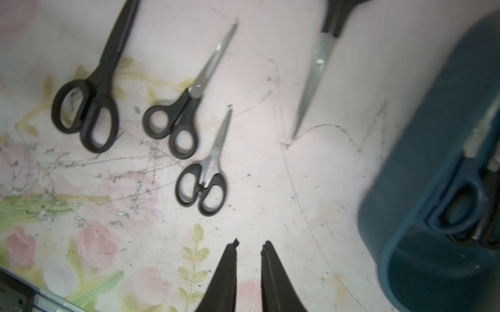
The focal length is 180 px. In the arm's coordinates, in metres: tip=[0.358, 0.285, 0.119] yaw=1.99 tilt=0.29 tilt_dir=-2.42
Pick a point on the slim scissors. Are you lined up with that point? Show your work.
Slim scissors: pixel (207, 179)
Where the gripper would land: (256, 183)
Gap right in the picture ≈ -0.056 m
Gap up in the picture ≈ 0.001 m
Picture right, in the arm's axes = (cos(yaw), sin(yaw)) = (cos(1.99), sin(1.99)) = (-0.407, 0.913)
Picture up, in the arm's axes = (-sin(yaw), cos(yaw)) = (-0.913, -0.407)
Move = gap right * picture right + gap up * picture up = -0.056 * (-0.407, 0.913) + 0.001 * (-0.913, -0.407) = (0.022, -0.052) m
New position = tip + move = (0.358, 0.285) + (0.022, -0.052) = (0.380, 0.233) m
Length of the move = sqrt(0.022^2 + (-0.052)^2) = 0.056 m
Lined up (within 0.02 m)? 0.056 >= 0.02, so no
